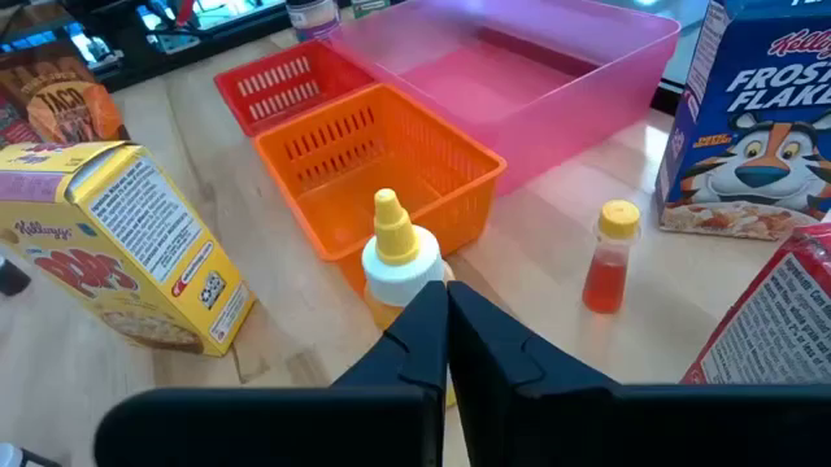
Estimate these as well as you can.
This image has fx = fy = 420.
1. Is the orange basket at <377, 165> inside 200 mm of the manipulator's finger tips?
No
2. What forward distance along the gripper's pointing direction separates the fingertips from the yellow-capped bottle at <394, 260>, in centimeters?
Roughly 3.0 cm
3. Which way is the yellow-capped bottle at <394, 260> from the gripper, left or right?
Left
